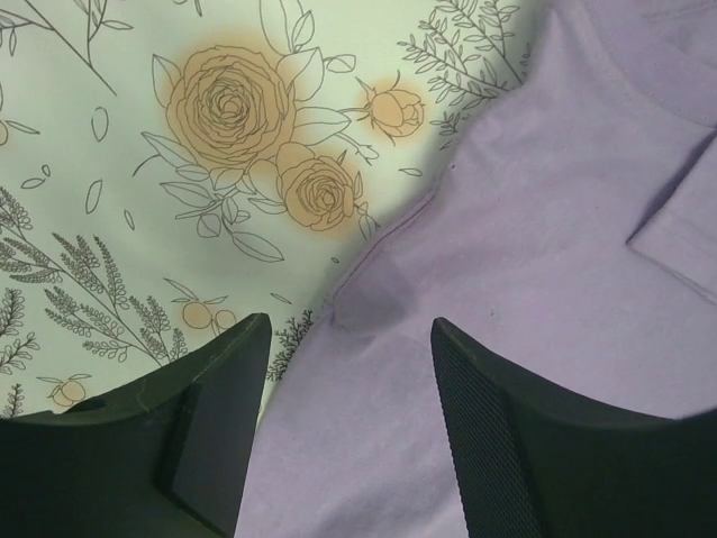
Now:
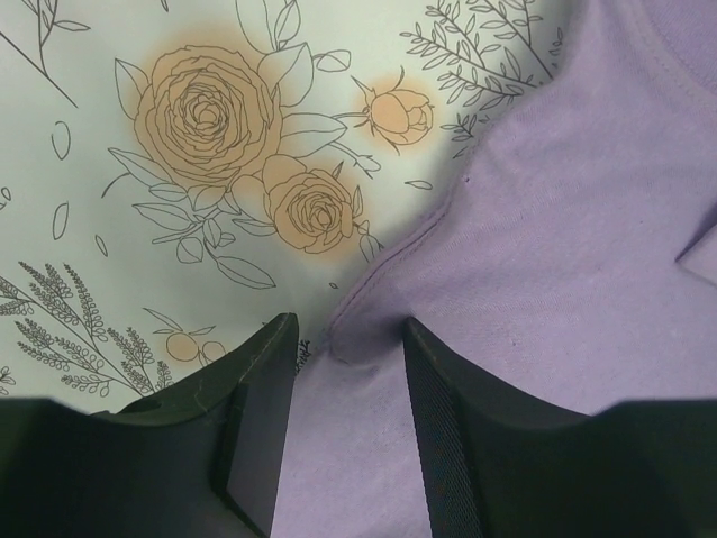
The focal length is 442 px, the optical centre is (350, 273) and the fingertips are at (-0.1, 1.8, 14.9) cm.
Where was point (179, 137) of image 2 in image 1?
[205, 124]
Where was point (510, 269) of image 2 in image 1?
[489, 246]
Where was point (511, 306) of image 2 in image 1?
[490, 280]
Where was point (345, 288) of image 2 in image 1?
[346, 262]
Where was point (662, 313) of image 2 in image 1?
[616, 289]
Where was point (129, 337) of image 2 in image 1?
[149, 305]
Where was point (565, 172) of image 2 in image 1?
[534, 162]
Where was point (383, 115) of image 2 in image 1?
[382, 110]
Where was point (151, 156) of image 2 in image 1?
[179, 140]
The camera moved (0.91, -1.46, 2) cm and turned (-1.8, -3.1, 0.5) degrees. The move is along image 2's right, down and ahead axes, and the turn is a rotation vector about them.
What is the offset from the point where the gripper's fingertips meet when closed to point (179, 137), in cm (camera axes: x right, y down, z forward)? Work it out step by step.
Match in image 1: (205, 124)
Lens distortion: small
Without the rotation = (205, 124) rotated by (1.8, 3.1, -0.5) degrees = (228, 112)
Disparity in x = 228 - 179 = 49 px
Pixels from centre = 228 - 350 = -122 px
Depth = (focal length * move right - pixels from centre * move ahead) / disparity = (442 * 0.91 - (-122) * 2) / 49 = (402.22 - (-244)) / 49 = 646.22 / 49 = 13.2 cm
Right of the camera = (x - centre x) * depth / focal length = (179 - 350) * 13.2 / 442 = -5.1 cm
Down from the camera = (y - centre y) * depth / focal length = (137 - 273) * 13.2 / 442 = -4.1 cm
Offset = (right, down, depth) - fingertips = (-5.1, -4.1, 13.2) - (-0.1, 1.8, 14.9) = (-5.0, -5.9, -1.7) cm
Is that point where the fingertips would close? no
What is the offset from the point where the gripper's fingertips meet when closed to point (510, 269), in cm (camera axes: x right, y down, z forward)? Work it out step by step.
Match in image 1: (489, 246)
Lens distortion: small
Without the rotation = (489, 246) rotated by (1.8, 3.1, -0.5) degrees = (516, 230)
Disparity in y = 230 - 269 = -39 px
Pixels from centre = 230 - 273 = -43 px
Depth = (focal length * move down - pixels from centre * move ahead) / disparity = (442 * (-1.46) - (-43) * 2) / (-39) = (-645.32 - (-86)) / (-39) = -559.32 / (-39) = 14.3 cm
Right of the camera = (x - centre x) * depth / focal length = (510 - 350) * 14.3 / 442 = 5.2 cm
Down from the camera = (y - centre y) * depth / focal length = (269 - 273) * 14.3 / 442 = -0.1 cm
Offset = (right, down, depth) - fingertips = (5.2, -0.1, 14.3) - (-0.1, 1.8, 14.9) = (5.3, -1.9, -0.6) cm
Is that point where the fingertips would close? no
